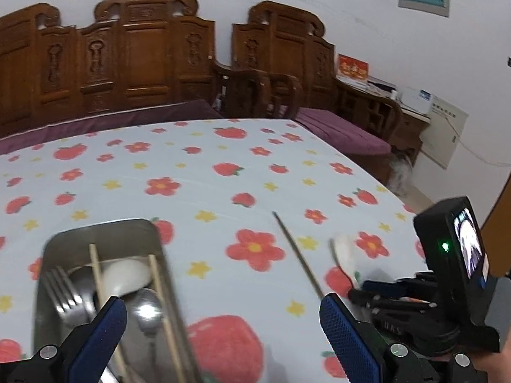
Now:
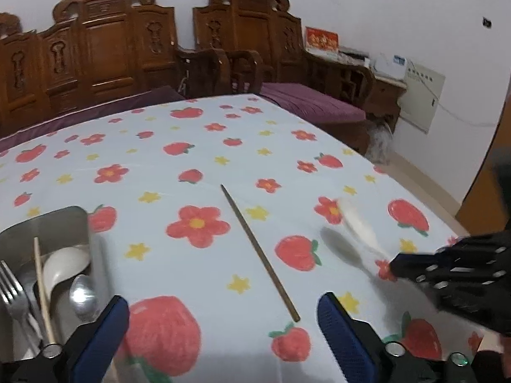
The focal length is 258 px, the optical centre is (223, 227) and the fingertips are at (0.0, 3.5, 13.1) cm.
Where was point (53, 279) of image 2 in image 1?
[115, 290]
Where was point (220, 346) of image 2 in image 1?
[279, 363]
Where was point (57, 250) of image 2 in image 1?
[116, 260]
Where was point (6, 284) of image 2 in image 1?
[61, 290]
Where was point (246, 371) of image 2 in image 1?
out of view
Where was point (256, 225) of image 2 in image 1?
[308, 254]
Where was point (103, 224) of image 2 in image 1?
[161, 238]
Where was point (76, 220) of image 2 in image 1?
[142, 233]
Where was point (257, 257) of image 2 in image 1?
[310, 285]
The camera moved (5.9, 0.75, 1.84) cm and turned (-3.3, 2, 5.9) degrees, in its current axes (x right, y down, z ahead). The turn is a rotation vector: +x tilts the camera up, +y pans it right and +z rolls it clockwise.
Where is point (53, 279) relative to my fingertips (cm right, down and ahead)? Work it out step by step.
Same point in image 1: (115, 290)
Lens distortion: too large to triangulate
Depth by eye: about 20.1 cm
Right of the camera: about -16.1 cm
Down from the camera: about 4.9 cm
From the fingertips = (right, down, depth) - fingertips = (-16.1, 4.9, 20.1) - (0.0, 3.5, 13.1) = (-16.1, 1.4, 7.0) cm
Would closing now pinch that exact spot? no
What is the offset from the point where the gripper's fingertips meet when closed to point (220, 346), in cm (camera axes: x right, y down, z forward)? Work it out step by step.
Same point in image 1: (279, 363)
Lens distortion: too large to triangulate
Depth by eye: about 19.3 cm
Right of the camera: about -0.3 cm
Down from the camera: about 9.7 cm
From the fingertips = (right, down, depth) - fingertips = (-0.3, 9.7, 19.3) - (0.0, 3.5, 13.1) = (-0.3, 6.2, 6.2) cm
Would closing now pinch that exact spot? no
